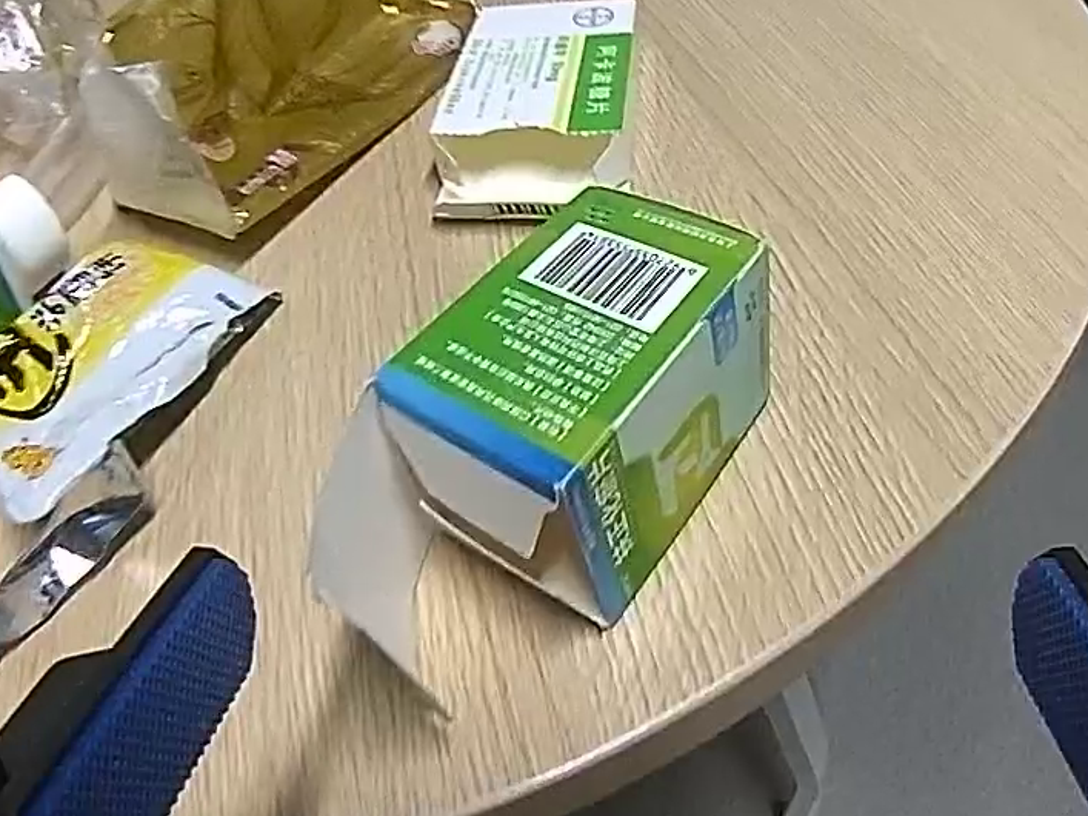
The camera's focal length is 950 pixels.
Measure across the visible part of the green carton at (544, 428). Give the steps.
Actual span ≈ 6.7 cm
Edges: (414, 337), (682, 525)
Apparent span = sqrt((682 - 414)^2 + (525 - 337)^2) = 327 px
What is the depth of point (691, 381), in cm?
18.3
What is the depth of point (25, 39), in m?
0.30
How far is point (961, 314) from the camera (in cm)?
24.8
